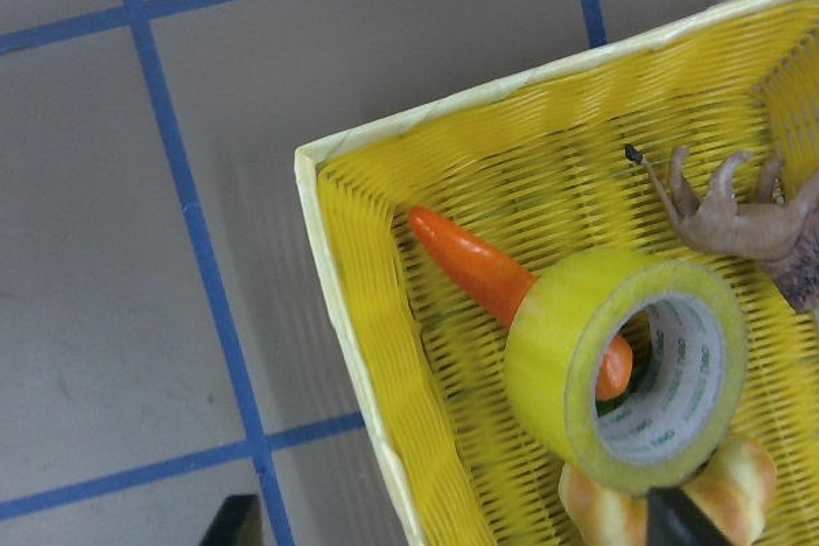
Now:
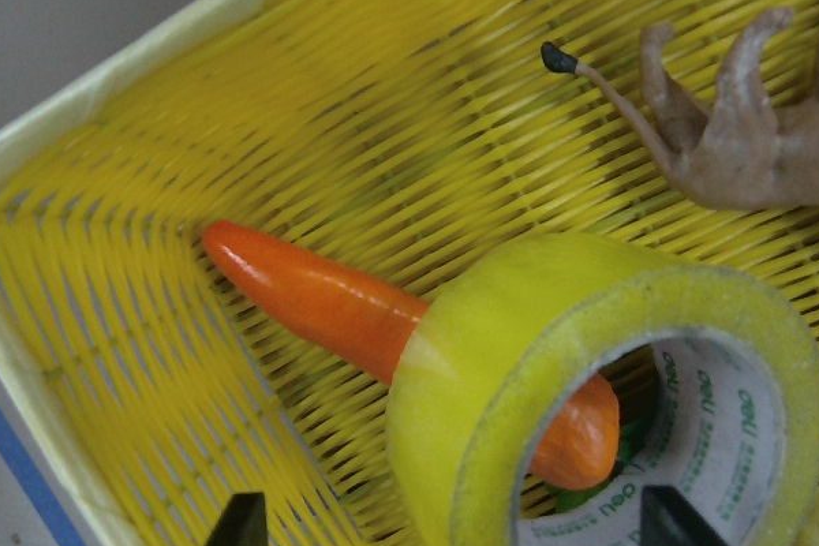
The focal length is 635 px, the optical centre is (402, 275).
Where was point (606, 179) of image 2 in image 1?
[638, 226]
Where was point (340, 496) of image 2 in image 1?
[444, 398]
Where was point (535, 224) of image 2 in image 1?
[595, 244]
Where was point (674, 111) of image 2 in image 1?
[683, 194]
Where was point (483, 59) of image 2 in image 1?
[583, 146]
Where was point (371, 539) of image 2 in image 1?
[457, 432]
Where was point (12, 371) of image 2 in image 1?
[325, 260]
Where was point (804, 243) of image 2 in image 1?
[740, 283]
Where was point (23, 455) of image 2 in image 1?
[233, 340]
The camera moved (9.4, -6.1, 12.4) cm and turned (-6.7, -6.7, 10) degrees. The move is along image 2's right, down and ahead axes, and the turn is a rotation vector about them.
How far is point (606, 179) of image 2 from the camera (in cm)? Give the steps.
Match in image 1: (638, 226)
Lens distortion: small
Corrected for the turn = (638, 226) rotated by (6.7, 6.7, -10) degrees = (712, 96)
Disparity in x = 712 − 606 = 106 px
Pixels from centre = 712 − 402 = 310 px
Depth = (focal length × move right − pixels from centre × move ahead) ÷ disparity = (635 × 9.4 − 310 × 12.4) ÷ 106 = (5969 − 3844) ÷ 106 = 2125 ÷ 106 = 20.0 cm
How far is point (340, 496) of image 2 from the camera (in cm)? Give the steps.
Match in image 1: (444, 398)
Lens distortion: small
Corrected for the turn = (444, 398) rotated by (6.7, 6.7, -10) degrees = (532, 308)
Disparity in x = 532 − 340 = 192 px
Pixels from centre = 532 − 402 = 130 px
Depth = (focal length × move right − pixels from centre × move ahead) ÷ disparity = (635 × 9.4 − 130 × 12.4) ÷ 192 = (5969 − 1612) ÷ 192 = 4357 ÷ 192 = 22.7 cm
